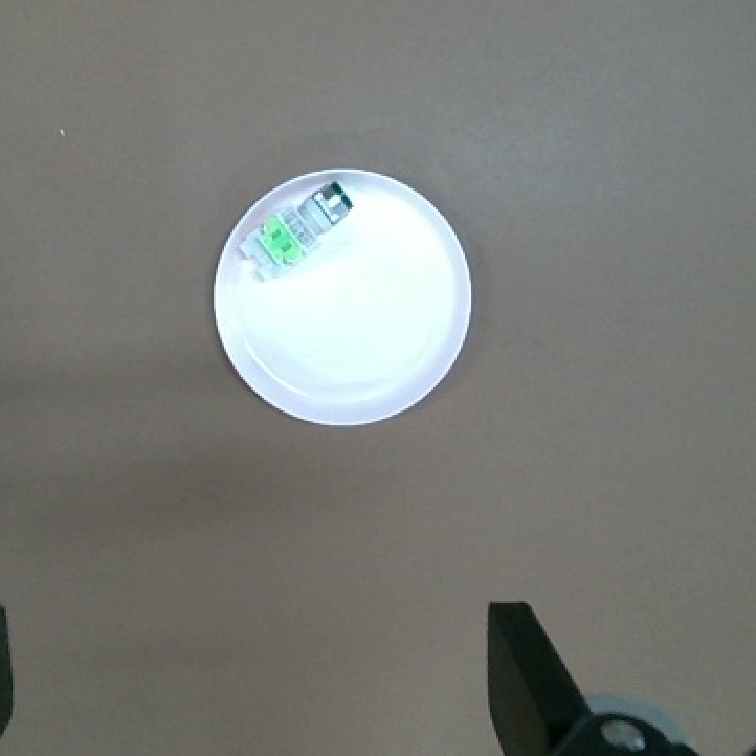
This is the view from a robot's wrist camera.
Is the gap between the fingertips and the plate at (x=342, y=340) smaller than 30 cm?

No.

